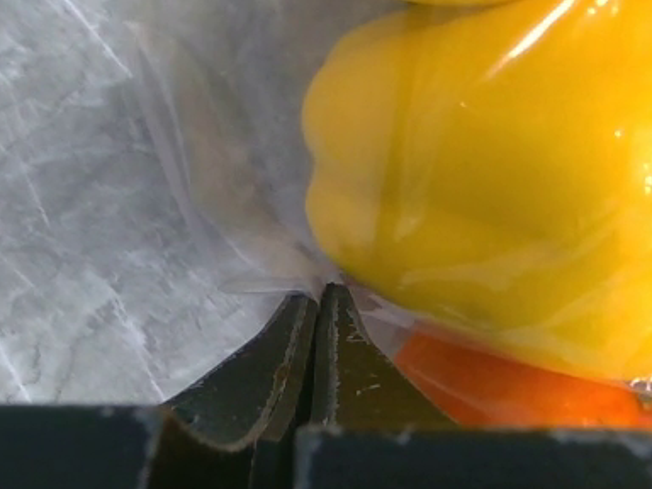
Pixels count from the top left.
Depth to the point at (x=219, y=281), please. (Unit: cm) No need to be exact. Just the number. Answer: 18
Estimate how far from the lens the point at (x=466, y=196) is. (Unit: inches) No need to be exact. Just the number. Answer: 4
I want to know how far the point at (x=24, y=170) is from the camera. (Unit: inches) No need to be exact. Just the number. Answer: 6
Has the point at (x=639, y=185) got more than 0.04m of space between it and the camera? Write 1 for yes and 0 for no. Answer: 1
